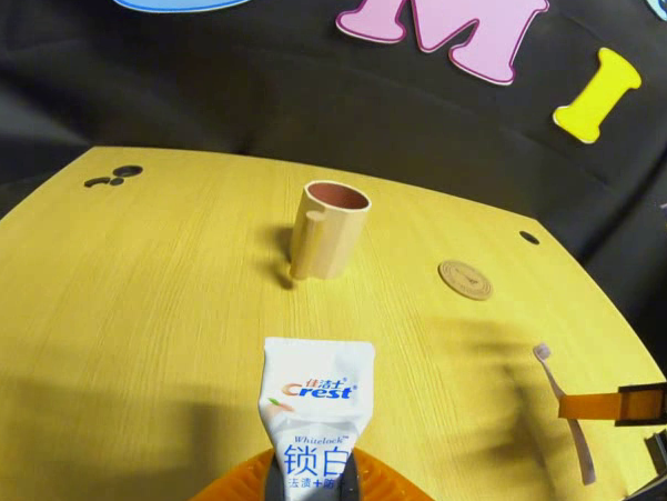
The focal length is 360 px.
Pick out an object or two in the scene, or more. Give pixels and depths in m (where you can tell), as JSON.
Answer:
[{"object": "round brown coaster", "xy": [465, 279], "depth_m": 0.502}, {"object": "toothbrush", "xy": [580, 448]}, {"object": "beige cup", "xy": [327, 229]}, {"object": "white toothpaste tube", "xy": [315, 400], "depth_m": 0.124}, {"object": "yellow wooden desk", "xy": [109, 338], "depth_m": 0.263}]

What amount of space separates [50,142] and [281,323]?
64.0 cm

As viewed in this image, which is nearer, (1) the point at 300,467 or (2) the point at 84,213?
(1) the point at 300,467

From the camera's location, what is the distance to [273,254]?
1.409 feet

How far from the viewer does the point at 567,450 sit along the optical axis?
27.8 cm

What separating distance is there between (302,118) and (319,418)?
0.611m

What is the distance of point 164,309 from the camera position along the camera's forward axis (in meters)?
0.311

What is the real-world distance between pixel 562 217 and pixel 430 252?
1.756 feet

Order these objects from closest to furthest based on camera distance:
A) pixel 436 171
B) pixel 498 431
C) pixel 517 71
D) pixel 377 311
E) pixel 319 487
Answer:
pixel 319 487 → pixel 498 431 → pixel 377 311 → pixel 517 71 → pixel 436 171

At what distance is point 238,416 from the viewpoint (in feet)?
0.787

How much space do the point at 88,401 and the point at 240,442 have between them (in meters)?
0.129

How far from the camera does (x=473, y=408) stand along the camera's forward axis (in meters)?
0.305

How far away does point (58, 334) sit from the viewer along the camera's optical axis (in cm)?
24.5

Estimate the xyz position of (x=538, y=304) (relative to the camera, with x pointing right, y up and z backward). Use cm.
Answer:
(33.9, -8.9, -50.9)

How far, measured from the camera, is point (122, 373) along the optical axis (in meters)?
0.238

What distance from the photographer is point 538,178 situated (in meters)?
0.720

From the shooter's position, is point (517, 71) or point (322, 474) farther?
point (517, 71)

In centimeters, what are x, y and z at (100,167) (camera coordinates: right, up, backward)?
(-41.1, 18.8, -52.7)
